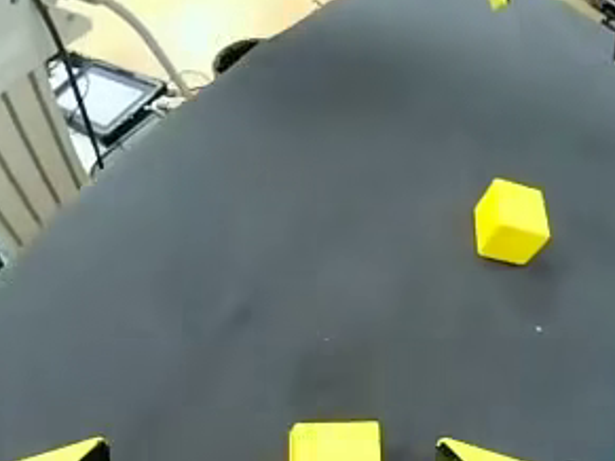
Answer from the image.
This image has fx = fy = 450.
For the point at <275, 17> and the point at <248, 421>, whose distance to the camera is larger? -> point at <275, 17>
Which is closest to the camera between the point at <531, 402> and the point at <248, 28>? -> point at <531, 402>
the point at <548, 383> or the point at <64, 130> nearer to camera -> point at <548, 383>
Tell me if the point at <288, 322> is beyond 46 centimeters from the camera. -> No
